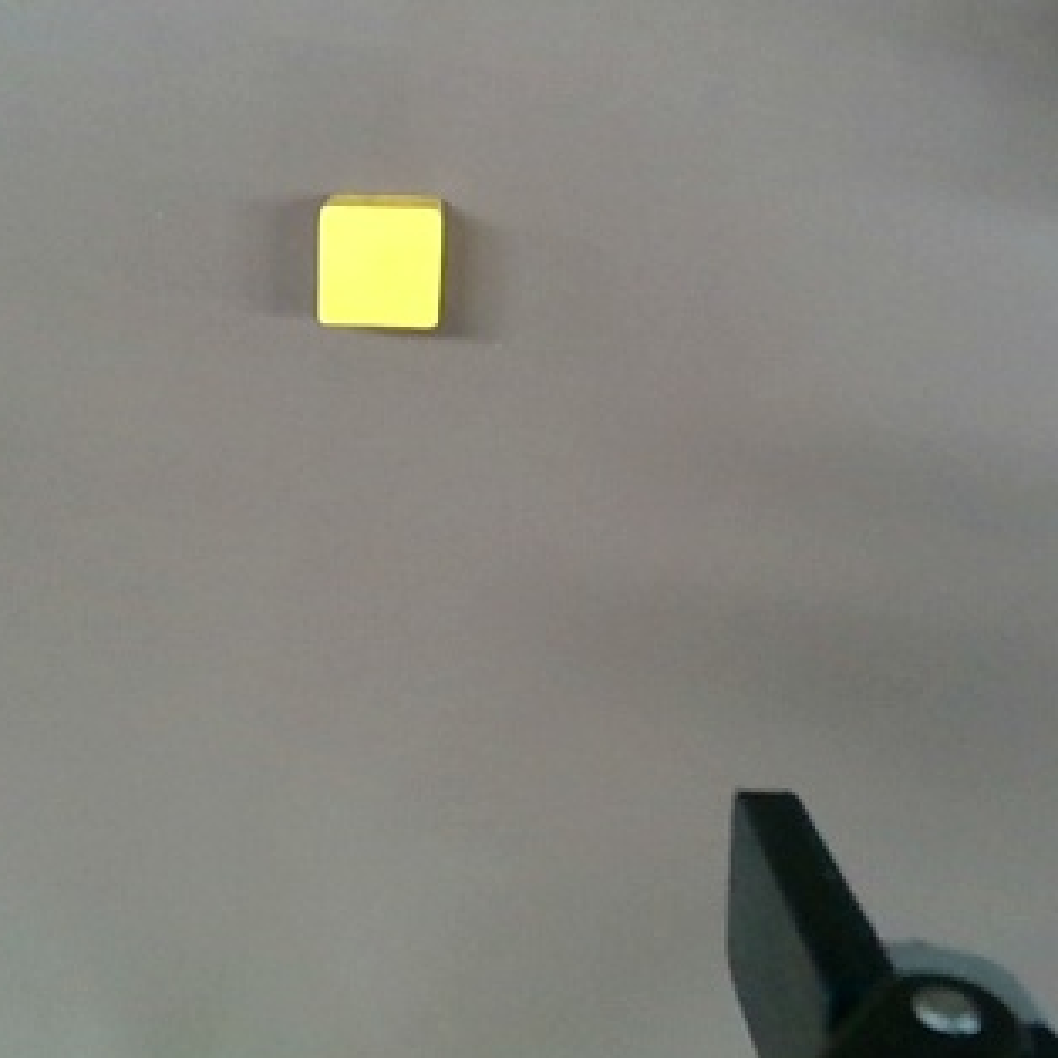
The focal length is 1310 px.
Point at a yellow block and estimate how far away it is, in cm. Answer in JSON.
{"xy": [382, 244], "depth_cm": 52.8}
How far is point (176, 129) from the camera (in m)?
0.57
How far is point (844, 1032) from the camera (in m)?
0.11
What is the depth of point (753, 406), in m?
0.59
